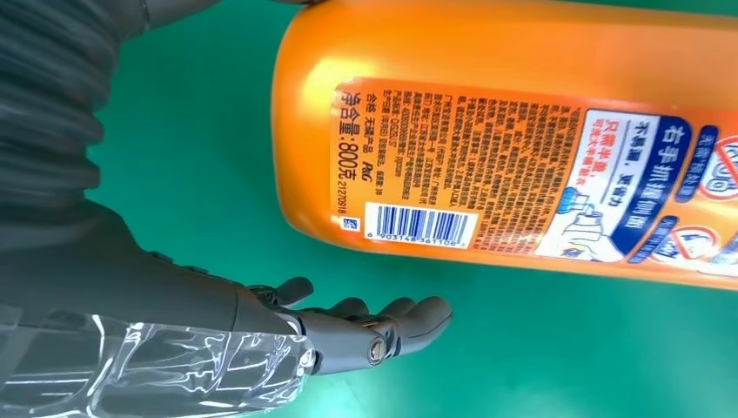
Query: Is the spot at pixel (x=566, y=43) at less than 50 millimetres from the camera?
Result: nope
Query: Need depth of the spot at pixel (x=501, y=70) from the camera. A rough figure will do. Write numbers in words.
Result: eighty-eight millimetres
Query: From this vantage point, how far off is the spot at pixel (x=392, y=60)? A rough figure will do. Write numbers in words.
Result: eighty-nine millimetres
